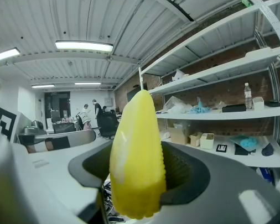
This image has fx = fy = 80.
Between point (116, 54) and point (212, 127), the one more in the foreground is point (212, 127).
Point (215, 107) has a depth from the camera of 0.8 m.
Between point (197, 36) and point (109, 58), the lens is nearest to point (197, 36).
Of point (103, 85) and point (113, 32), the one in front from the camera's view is point (113, 32).
